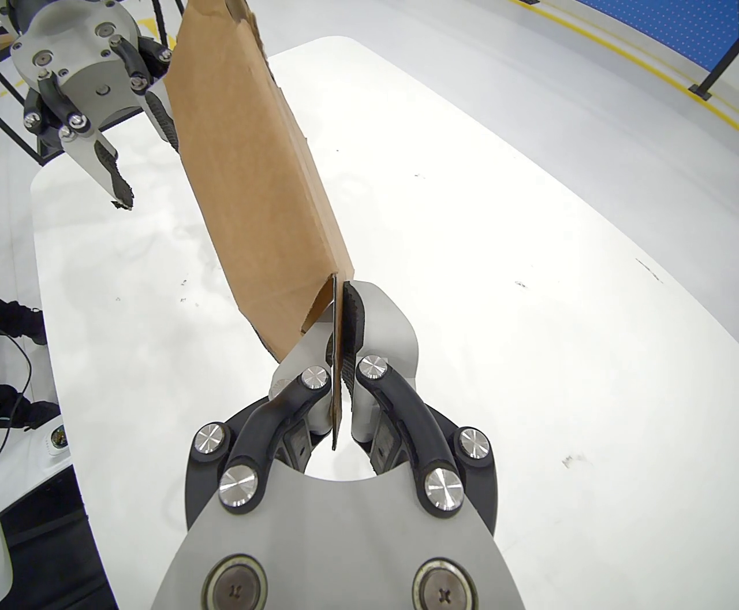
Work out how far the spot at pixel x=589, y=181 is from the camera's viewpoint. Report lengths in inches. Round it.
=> 43
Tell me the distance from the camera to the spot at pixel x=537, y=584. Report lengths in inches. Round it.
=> 7
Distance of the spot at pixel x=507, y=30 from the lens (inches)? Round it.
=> 65
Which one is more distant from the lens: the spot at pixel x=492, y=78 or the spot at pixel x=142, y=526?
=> spot at pixel x=492, y=78
